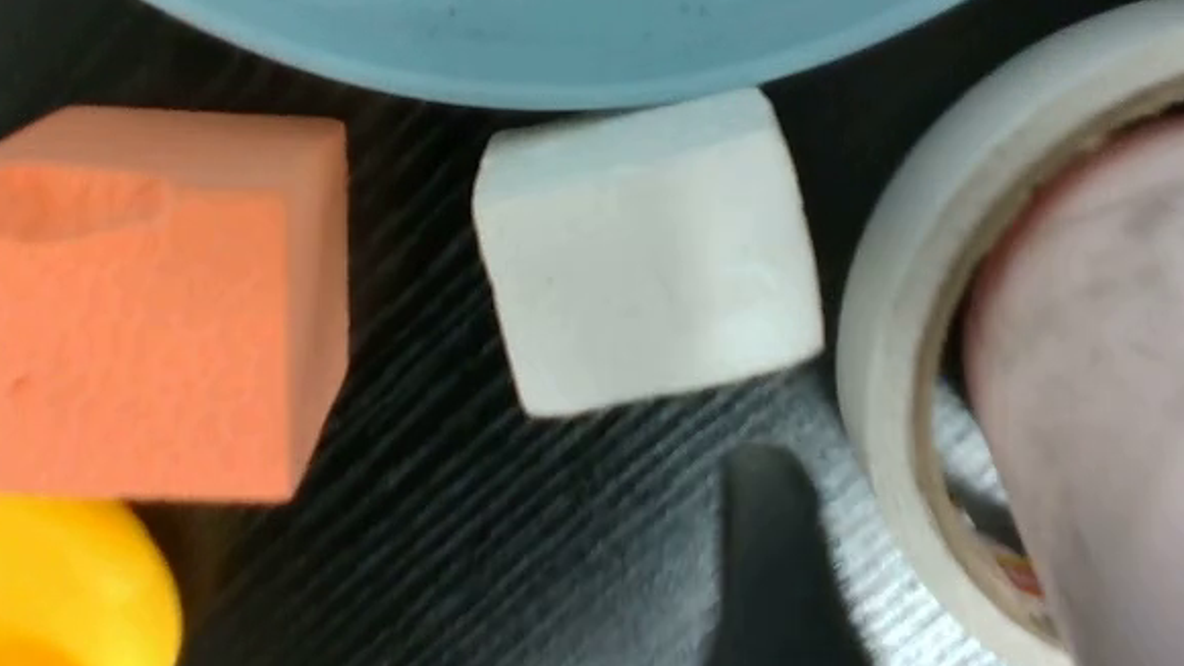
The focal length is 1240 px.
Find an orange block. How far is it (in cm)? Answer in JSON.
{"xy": [141, 263], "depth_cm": 12.8}
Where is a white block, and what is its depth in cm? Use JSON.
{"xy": [644, 241], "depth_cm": 13.7}
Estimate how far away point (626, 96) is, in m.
0.146
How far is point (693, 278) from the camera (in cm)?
13.8
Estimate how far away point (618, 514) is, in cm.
18.0
